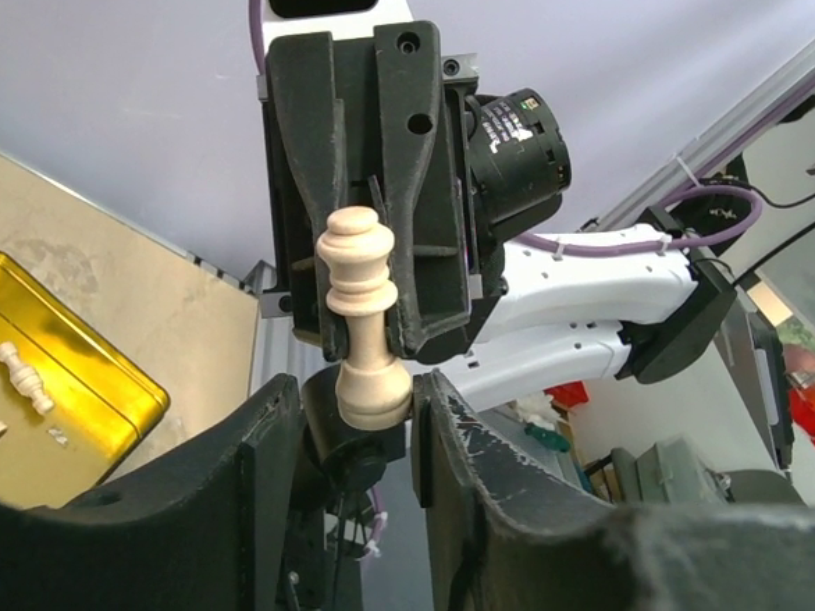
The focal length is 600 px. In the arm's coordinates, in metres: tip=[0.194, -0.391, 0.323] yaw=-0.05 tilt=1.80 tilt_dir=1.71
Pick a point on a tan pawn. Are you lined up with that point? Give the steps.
Tan pawn: pixel (353, 245)
Spot straight below the gripper: (362, 386)
Offset right in the picture ≈ -0.028 m
Offset up in the picture ≈ -0.011 m (measured parallel to the ground, though from here the point appears above the landing spot)
Picture right, in the arm's axes = (cos(yaw), sin(yaw)) = (cos(-0.05), sin(-0.05)) = (0.999, -0.050)
Picture up, in the arm's axes = (-sin(yaw), cos(yaw)) = (0.050, 0.999)
Move = offset right × picture right + offset up × picture up = -0.028 × (0.999, -0.050) + (-0.011) × (0.050, 0.999) = (-0.029, -0.010) m
Goal = tip + move = (0.194, -0.391) + (-0.029, -0.010) = (0.165, -0.401) m
Distance to move = √((-0.029)² + (-0.010)²) = 0.031 m
Lined up (within 0.02 m)? 0.031 ≥ 0.02, so no
